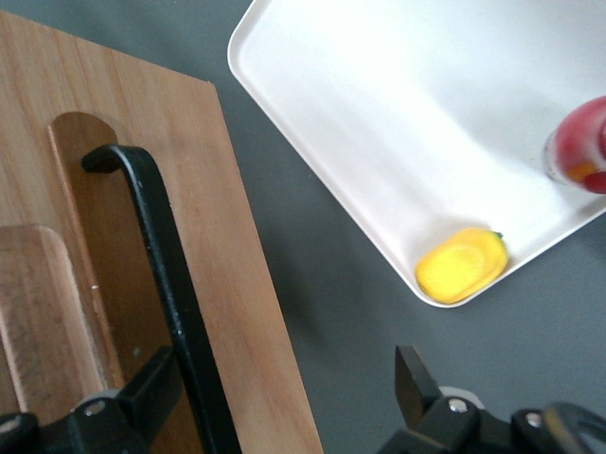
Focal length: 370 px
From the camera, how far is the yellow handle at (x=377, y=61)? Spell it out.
no yellow handle in this image

